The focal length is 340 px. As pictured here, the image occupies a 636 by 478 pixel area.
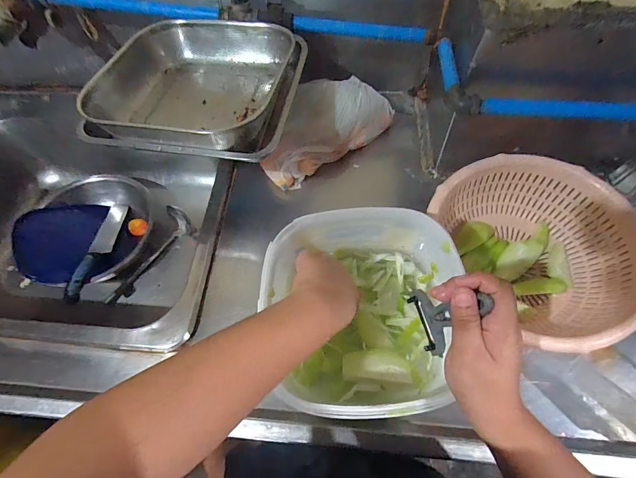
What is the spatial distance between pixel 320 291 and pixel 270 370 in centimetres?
9.1

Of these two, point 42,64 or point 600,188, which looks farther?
point 42,64

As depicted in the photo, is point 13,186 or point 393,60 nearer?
point 393,60

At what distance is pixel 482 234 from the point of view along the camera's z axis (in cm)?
54.2

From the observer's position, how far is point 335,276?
363 mm

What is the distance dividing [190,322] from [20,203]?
0.636 metres

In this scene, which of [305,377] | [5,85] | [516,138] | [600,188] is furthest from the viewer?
[5,85]

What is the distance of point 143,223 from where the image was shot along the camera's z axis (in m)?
0.820

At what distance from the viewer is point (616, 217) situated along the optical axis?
1.550ft

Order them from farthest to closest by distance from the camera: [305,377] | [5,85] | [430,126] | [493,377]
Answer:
1. [5,85]
2. [430,126]
3. [305,377]
4. [493,377]

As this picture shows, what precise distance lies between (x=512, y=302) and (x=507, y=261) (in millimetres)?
286

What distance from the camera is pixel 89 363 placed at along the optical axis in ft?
1.642

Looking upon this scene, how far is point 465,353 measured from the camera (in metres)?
0.267

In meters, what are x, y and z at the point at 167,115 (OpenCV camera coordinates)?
(-0.228, -0.187, 0.520)

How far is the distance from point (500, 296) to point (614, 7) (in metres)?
0.360

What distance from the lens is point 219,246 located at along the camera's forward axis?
0.590m

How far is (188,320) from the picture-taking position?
1.741 feet

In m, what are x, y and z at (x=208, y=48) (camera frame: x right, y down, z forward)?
(-0.188, -0.326, 0.589)

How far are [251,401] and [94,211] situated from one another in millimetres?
801

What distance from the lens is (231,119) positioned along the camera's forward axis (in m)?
0.506

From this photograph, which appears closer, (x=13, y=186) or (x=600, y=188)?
(x=600, y=188)

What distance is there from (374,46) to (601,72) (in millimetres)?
394

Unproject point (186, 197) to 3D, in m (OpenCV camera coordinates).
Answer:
(-0.342, -0.108, 0.896)
